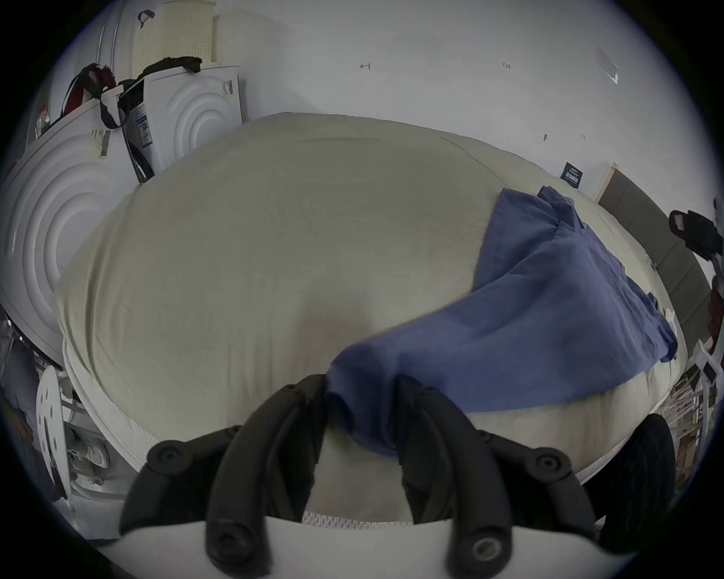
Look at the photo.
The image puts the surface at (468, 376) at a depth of 134 mm.
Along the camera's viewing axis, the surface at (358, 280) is 165 mm out.
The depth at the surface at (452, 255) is 192 mm.
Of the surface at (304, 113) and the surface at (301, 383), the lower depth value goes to the surface at (301, 383).
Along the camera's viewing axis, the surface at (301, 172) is 278 mm out.
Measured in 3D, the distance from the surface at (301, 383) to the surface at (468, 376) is 114 mm.
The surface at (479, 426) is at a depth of 118 mm.
